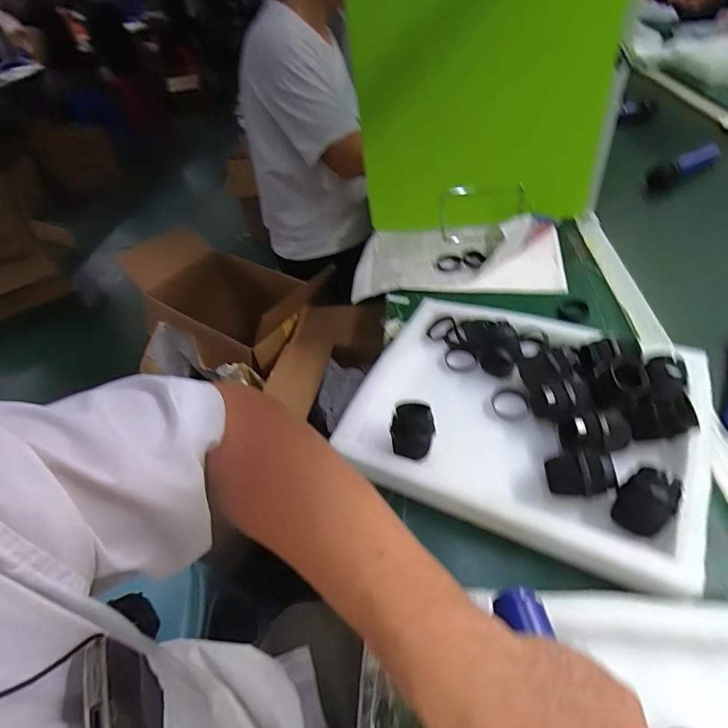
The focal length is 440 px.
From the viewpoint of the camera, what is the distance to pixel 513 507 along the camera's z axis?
1.394 feet

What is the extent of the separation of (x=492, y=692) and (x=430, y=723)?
31 millimetres

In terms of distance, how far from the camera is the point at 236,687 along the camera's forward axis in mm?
433

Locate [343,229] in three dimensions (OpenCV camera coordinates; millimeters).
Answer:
(-57, -375, 1230)

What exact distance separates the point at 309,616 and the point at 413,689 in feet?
1.322

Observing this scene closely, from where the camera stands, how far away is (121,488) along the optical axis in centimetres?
22.9

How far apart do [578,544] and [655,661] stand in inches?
3.75

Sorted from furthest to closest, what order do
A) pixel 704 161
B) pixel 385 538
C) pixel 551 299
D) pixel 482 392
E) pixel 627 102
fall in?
pixel 627 102 > pixel 704 161 > pixel 551 299 > pixel 482 392 > pixel 385 538

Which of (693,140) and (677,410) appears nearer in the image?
(677,410)

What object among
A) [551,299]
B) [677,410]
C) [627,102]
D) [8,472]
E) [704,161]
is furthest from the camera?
[627,102]

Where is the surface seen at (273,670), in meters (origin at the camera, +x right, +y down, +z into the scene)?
(-0.092, 0.312, 0.450)

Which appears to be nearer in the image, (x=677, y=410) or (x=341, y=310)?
(x=677, y=410)

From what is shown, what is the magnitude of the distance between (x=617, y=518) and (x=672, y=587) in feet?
0.220

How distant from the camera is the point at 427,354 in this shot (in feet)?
1.968

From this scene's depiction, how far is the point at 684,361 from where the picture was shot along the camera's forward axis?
1.656 ft

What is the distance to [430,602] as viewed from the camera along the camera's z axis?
0.223m

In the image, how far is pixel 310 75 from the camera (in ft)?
3.293

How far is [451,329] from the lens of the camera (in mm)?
623

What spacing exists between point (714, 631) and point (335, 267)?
863 millimetres

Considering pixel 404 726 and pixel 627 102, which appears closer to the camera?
pixel 404 726

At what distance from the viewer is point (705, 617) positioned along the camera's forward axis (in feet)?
1.112

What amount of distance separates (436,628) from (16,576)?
196 mm

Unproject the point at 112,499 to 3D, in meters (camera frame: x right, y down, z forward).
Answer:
(-0.134, 0.072, 0.236)
